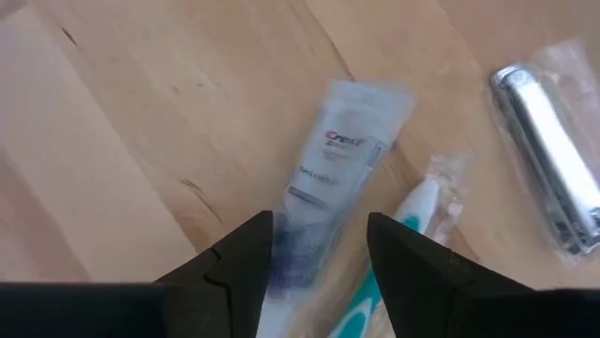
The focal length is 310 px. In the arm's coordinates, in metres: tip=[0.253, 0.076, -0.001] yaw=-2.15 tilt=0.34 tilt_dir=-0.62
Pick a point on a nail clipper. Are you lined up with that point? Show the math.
Nail clipper: pixel (547, 160)
Going straight down, the gripper lands at: (326, 223)
Error right in the picture ≈ 0.088 m
Error up in the picture ≈ 0.023 m
Picture right, in the arm's axes = (cos(yaw), sin(yaw)) = (cos(-2.15), sin(-2.15)) = (-0.547, -0.837)
Picture up, in the arm's axes = (-sin(yaw), cos(yaw)) = (0.837, -0.547)
Move = error right × picture right + error up × picture up = 0.088 × (-0.547, -0.837) + 0.023 × (0.837, -0.547) = (-0.029, -0.086) m
Target = tip + move = (0.253, 0.076) + (-0.029, -0.086) = (0.224, -0.010) m
Length of the move = √((-0.029)² + (-0.086)²) = 0.091 m
Lined up (within 0.02 m)? 0.091 ≥ 0.02, so no
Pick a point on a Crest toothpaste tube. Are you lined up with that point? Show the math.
Crest toothpaste tube: pixel (333, 179)
Going straight down, the gripper lands at: (326, 223)
Error right in the picture ≈ 0.003 m
Error up in the picture ≈ 0.015 m
Picture right, in the arm's axes = (cos(yaw), sin(yaw)) = (cos(-2.15), sin(-2.15)) = (-0.547, -0.837)
Picture up, in the arm's axes = (-sin(yaw), cos(yaw)) = (0.837, -0.547)
Move = error right × picture right + error up × picture up = 0.003 × (-0.547, -0.837) + 0.015 × (0.837, -0.547) = (0.011, -0.011) m
Target = tip + move = (0.253, 0.076) + (0.011, -0.011) = (0.264, 0.065) m
Length of the move = √(0.011² + (-0.011)²) = 0.016 m
Lined up (within 0.02 m)? 0.016 < 0.02, so yes
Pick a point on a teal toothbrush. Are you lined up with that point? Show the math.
Teal toothbrush: pixel (421, 204)
Going straight down, the gripper lands at: (326, 223)
Error right in the picture ≈ 0.038 m
Error up in the picture ≈ 0.006 m
Picture right, in the arm's axes = (cos(yaw), sin(yaw)) = (cos(-2.15), sin(-2.15)) = (-0.547, -0.837)
Picture up, in the arm's axes = (-sin(yaw), cos(yaw)) = (0.837, -0.547)
Move = error right × picture right + error up × picture up = 0.038 × (-0.547, -0.837) + 0.006 × (0.837, -0.547) = (-0.016, -0.035) m
Target = tip + move = (0.253, 0.076) + (-0.016, -0.035) = (0.237, 0.041) m
Length of the move = √((-0.016)² + (-0.035)²) = 0.038 m
Lined up (within 0.02 m)? 0.038 ≥ 0.02, so no
